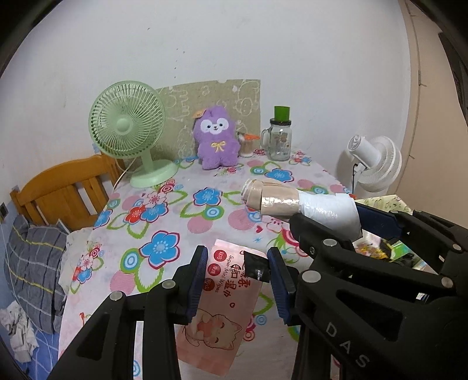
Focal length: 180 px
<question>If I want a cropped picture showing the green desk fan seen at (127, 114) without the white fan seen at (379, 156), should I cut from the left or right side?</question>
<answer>Right.</answer>
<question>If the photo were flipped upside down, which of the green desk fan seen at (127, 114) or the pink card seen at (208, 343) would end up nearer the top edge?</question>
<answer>The pink card.</answer>
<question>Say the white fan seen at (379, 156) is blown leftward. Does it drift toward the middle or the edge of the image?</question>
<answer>The middle.</answer>
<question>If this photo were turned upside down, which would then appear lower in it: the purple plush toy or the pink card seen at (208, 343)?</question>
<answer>The purple plush toy.</answer>
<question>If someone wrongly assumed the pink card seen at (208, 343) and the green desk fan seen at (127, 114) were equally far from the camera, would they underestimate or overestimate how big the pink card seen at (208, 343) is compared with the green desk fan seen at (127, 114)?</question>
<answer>Overestimate.</answer>
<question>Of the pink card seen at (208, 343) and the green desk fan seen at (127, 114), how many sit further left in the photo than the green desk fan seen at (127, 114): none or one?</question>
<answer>None.</answer>
